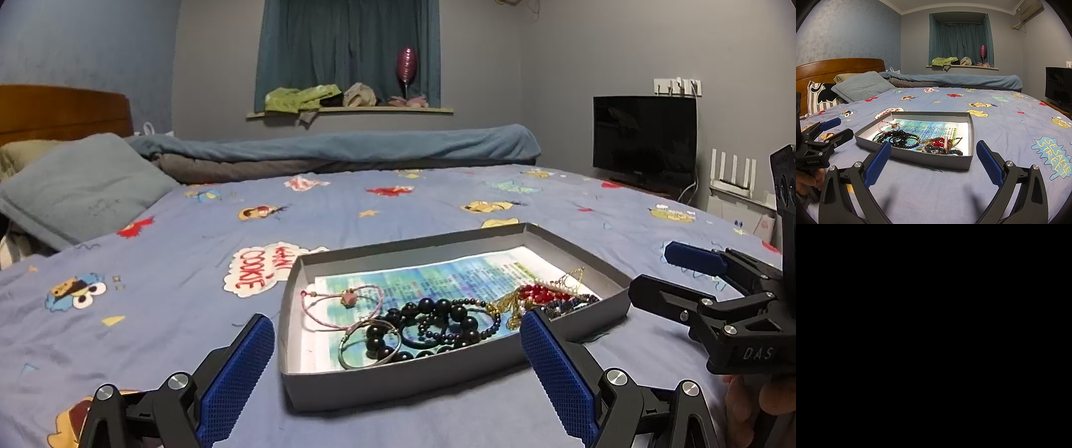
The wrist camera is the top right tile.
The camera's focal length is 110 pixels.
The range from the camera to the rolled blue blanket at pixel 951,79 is 44.5 inches.
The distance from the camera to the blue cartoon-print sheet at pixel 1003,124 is 11.4 inches.
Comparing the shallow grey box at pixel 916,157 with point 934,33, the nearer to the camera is the shallow grey box at pixel 916,157.
